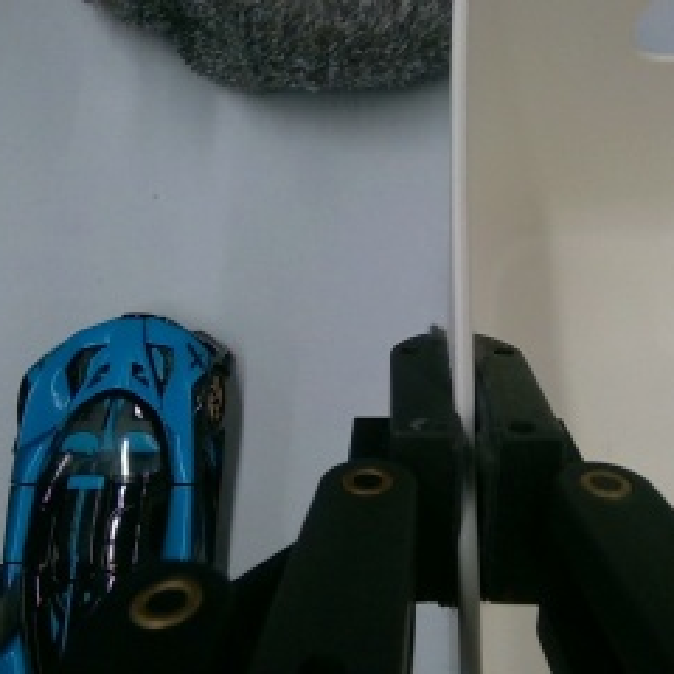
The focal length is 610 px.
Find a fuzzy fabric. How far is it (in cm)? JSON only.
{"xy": [268, 46], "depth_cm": 22.6}
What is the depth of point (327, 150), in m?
0.258
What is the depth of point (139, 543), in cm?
19.1
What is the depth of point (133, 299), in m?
0.243
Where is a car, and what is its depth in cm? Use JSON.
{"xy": [119, 445], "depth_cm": 20.3}
